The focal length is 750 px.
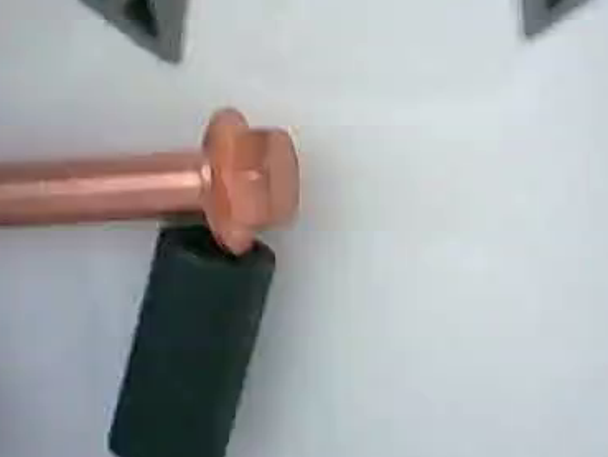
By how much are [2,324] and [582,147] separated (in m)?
0.18

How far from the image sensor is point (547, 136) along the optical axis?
0.24 metres

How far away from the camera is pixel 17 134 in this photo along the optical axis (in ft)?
0.68

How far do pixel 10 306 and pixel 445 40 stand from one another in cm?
15.2

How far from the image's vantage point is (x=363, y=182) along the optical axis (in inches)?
8.91

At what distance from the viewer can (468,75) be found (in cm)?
23.4

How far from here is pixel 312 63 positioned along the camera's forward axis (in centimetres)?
22.5

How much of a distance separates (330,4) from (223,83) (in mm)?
42

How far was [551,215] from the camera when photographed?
0.24 metres

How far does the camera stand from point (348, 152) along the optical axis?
226 mm

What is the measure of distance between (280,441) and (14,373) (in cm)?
7.7

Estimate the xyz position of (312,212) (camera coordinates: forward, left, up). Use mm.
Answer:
(223, -2, 5)

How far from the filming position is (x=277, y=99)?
0.22m

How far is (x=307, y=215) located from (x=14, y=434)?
10.2 cm

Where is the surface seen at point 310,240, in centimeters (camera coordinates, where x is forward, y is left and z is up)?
(22.2, -0.2, -0.3)

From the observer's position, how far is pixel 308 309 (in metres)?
0.22

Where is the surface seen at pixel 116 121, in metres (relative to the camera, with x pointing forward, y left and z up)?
(0.213, 0.055, 0.031)
